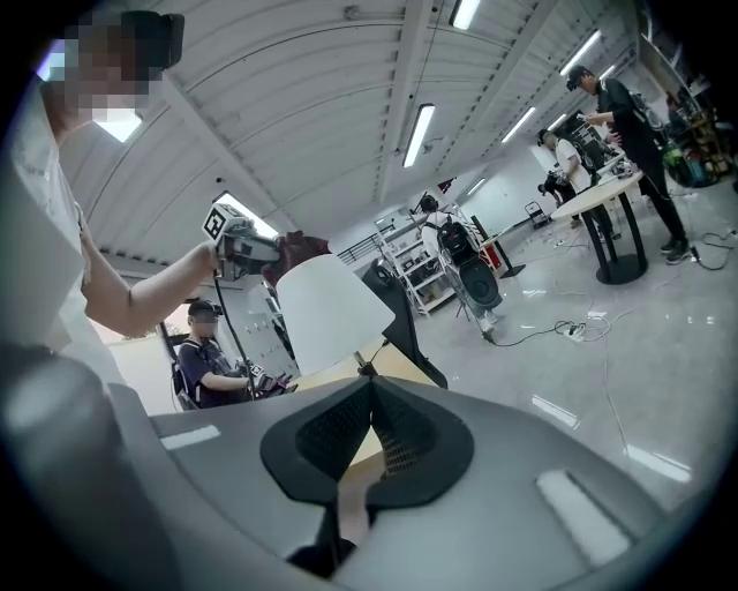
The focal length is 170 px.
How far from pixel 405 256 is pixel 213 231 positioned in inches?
136.06

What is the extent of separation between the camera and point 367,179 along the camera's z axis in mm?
2994

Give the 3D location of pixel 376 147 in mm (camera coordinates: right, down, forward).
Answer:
(48, -2250, 2270)

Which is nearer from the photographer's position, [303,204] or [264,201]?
[264,201]

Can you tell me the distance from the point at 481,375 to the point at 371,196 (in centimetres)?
388.7

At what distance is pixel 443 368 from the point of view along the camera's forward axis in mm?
1620

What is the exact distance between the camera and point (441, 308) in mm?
3319

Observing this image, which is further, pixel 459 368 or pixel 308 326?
pixel 459 368

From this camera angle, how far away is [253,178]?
1.470 meters

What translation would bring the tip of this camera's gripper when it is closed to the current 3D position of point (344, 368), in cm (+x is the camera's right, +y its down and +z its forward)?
(-14.5, 34.8, 75.5)

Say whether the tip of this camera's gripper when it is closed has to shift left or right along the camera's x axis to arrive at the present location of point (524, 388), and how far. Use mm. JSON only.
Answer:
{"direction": "right", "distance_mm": 978}

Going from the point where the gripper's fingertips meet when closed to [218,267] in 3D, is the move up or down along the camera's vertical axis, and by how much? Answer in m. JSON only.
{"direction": "up", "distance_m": 0.105}

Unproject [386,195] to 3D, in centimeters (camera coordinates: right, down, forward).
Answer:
(31.8, -226.7, 382.1)

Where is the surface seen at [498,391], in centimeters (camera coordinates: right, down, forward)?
(88.2, 70.5, 97.6)

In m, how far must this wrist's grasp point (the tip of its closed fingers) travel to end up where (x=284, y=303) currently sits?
0.226

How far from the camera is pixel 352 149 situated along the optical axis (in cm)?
209.9

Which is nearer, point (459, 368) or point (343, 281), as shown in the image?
point (343, 281)

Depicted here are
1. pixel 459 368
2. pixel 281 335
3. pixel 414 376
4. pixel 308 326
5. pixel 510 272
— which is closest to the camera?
pixel 308 326

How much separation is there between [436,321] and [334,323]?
2891 millimetres

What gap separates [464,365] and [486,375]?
0.954 ft

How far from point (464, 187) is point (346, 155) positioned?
364.3 centimetres

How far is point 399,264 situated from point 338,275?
313.0 cm

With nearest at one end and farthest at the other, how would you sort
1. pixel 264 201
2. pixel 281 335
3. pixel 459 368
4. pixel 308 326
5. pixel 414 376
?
pixel 308 326 < pixel 414 376 < pixel 459 368 < pixel 264 201 < pixel 281 335

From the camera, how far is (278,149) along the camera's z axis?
58.46 inches

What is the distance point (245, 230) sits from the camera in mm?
305

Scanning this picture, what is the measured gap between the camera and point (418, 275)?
11.458 ft

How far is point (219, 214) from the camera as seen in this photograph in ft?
0.858
